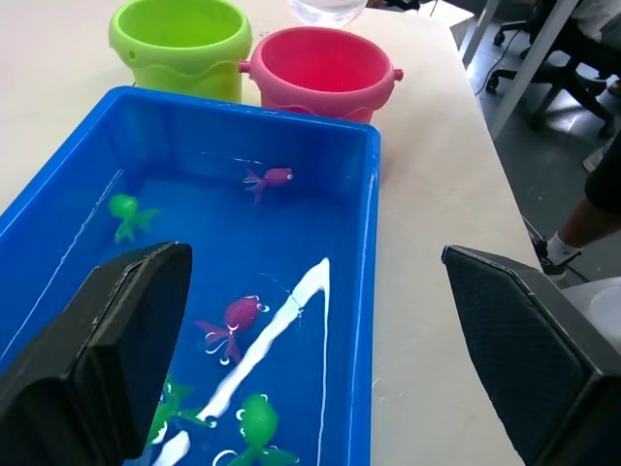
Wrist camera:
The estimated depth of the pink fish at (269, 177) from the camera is 30.3 centimeters.
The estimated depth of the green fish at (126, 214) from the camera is 26.4 centimeters.
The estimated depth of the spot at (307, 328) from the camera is 23.8 centimeters.
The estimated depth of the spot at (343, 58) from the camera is 36.3 centimeters.
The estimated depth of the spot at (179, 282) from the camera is 8.6 centimeters.
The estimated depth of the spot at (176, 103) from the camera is 27.3 centimeters.
